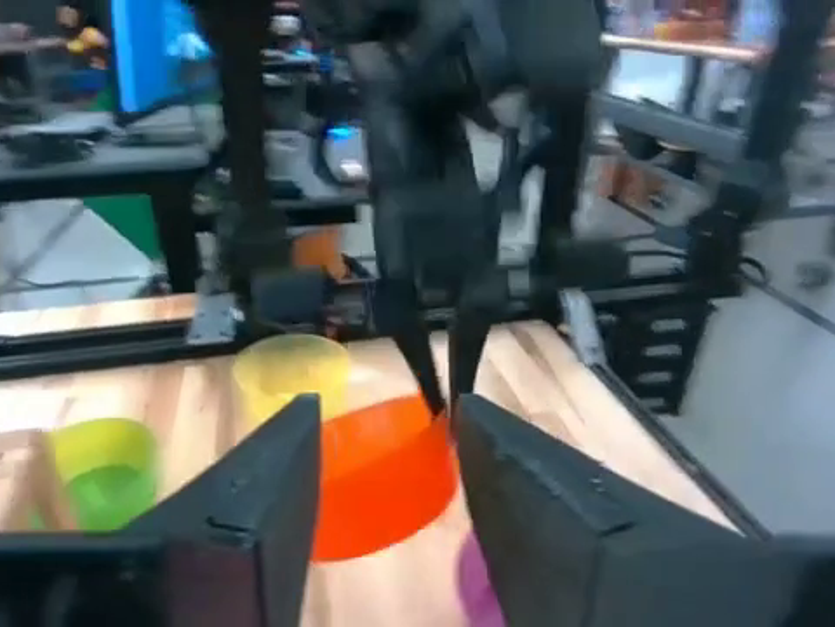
The pink bowl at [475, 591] lies roughly 32cm from the fingertips.
